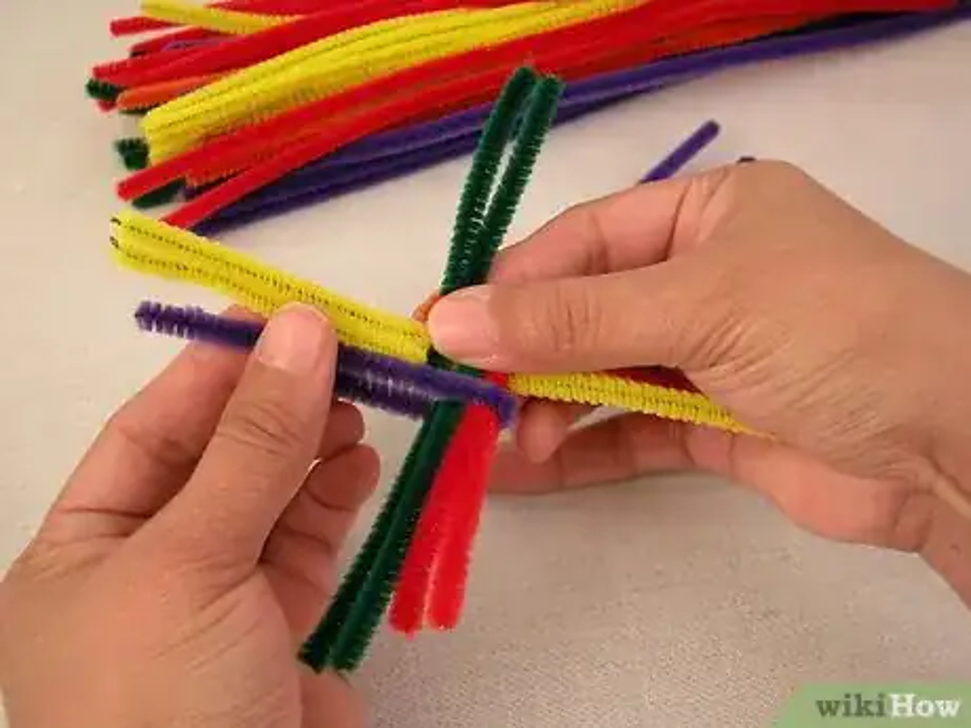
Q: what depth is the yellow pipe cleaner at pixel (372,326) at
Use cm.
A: 46.8
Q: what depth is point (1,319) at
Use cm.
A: 55.5
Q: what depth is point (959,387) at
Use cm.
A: 46.7
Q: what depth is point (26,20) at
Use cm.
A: 61.8
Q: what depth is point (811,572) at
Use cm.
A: 51.8
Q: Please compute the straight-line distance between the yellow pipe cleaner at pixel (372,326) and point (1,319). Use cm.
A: 13.9
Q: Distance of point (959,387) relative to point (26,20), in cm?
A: 31.4
